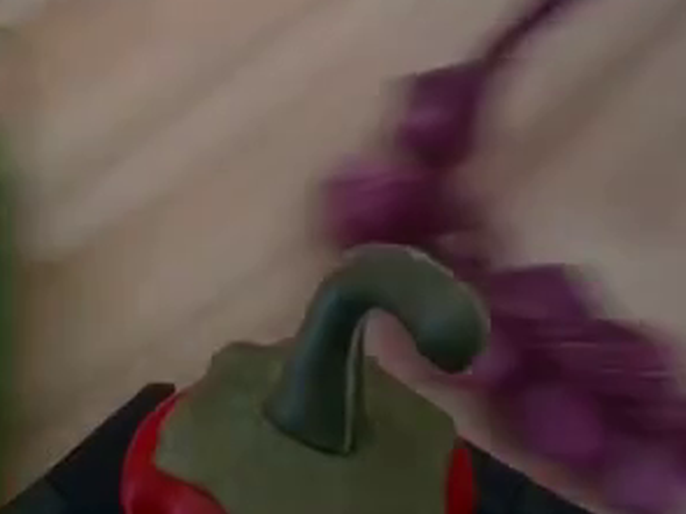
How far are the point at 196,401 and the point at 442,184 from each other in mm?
315

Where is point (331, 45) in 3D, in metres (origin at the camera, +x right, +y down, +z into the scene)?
(-0.008, -0.114, 0.421)

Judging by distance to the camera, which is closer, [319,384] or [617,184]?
[319,384]

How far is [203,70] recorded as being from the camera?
0.400 m

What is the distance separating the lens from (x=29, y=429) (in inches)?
13.50

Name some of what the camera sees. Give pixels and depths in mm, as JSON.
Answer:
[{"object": "curled green stem", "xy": [324, 373], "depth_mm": 68}]

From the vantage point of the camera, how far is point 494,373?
370 millimetres

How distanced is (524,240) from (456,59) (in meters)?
0.106

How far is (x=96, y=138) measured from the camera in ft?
1.240

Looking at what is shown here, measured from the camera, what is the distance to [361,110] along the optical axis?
418 millimetres

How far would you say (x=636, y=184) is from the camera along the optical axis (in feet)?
1.479

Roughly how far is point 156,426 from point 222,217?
0.316 metres

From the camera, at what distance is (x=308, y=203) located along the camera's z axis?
1.315 feet

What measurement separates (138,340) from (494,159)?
215 millimetres

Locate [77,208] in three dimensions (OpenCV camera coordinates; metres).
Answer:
(-0.135, -0.025, 0.369)

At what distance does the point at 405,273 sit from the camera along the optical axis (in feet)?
0.214

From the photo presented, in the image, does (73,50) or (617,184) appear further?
(617,184)

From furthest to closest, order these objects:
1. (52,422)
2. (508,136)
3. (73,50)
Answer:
1. (508,136)
2. (73,50)
3. (52,422)
